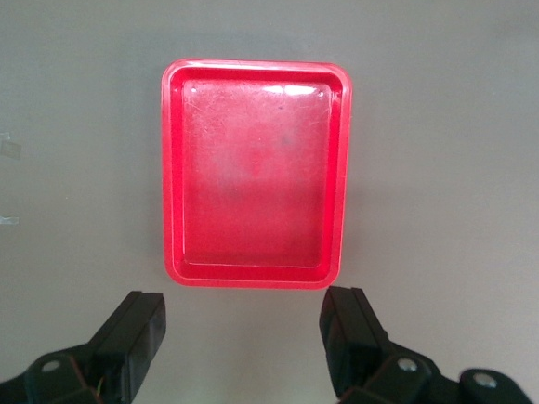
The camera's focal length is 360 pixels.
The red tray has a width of 26.1 centimeters.
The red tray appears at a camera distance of 53.6 centimeters.
